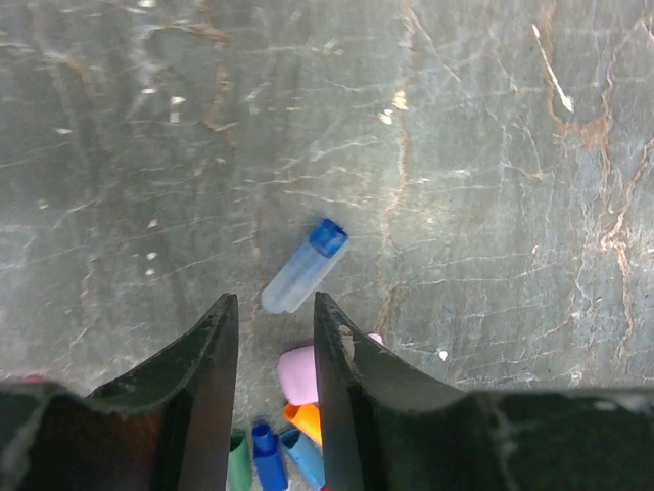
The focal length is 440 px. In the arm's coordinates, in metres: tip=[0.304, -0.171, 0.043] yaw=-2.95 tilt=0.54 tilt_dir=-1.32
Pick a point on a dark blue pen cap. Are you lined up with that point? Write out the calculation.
Dark blue pen cap: at (329, 237)
Where the gripper would land: (278, 267)
Gap right in the picture ≈ 0.020 m
Gap up in the picture ≈ 0.014 m
Picture right, in the arm's axes = (cos(yaw), sin(yaw)) = (cos(-2.95), sin(-2.95)) = (-0.982, -0.190)
Picture up, in the arm's axes = (-sin(yaw), cos(yaw)) = (0.190, -0.982)
Move = gap right * picture right + gap up * picture up = 0.020 * (-0.982, -0.190) + 0.014 * (0.190, -0.982) = (-0.017, -0.018) m
Target = tip + move = (0.304, -0.171) + (-0.017, -0.018) = (0.287, -0.189) m
Distance to move = sqrt((-0.017)^2 + (-0.018)^2) = 0.025 m
Lined up (within 0.02 m)? 0.025 >= 0.02, so no
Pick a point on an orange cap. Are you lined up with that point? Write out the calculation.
Orange cap: at (301, 414)
Where the gripper would land: (278, 267)
Gap right in the picture ≈ 0.010 m
Gap up in the picture ≈ -0.067 m
Picture right, in the arm's axes = (cos(yaw), sin(yaw)) = (cos(-2.95), sin(-2.95)) = (-0.982, -0.190)
Picture up, in the arm's axes = (-sin(yaw), cos(yaw)) = (0.190, -0.982)
Move = gap right * picture right + gap up * picture up = 0.010 * (-0.982, -0.190) + (-0.067) * (0.190, -0.982) = (-0.023, 0.064) m
Target = tip + move = (0.304, -0.171) + (-0.023, 0.064) = (0.281, -0.107) m
Distance to move = sqrt((-0.023)^2 + 0.064^2) = 0.068 m
Lined up (within 0.02 m)? 0.068 >= 0.02, so no
